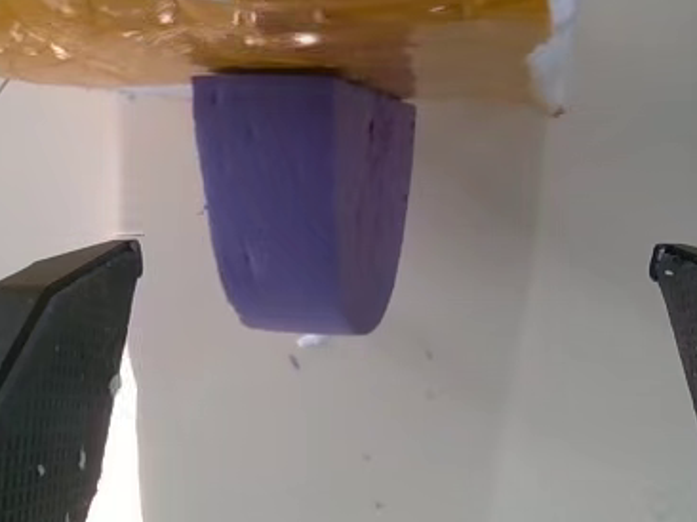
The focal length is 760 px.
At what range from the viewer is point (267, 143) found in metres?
0.116

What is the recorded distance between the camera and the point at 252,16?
0.079 meters

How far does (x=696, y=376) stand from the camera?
0.317 feet

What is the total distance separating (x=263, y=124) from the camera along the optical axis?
0.376 feet

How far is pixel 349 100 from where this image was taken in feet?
0.384

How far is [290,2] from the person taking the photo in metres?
0.076

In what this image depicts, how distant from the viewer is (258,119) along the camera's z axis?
114 mm

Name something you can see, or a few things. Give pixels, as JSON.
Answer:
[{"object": "purple block", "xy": [301, 200]}]

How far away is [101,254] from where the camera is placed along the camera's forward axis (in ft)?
0.302
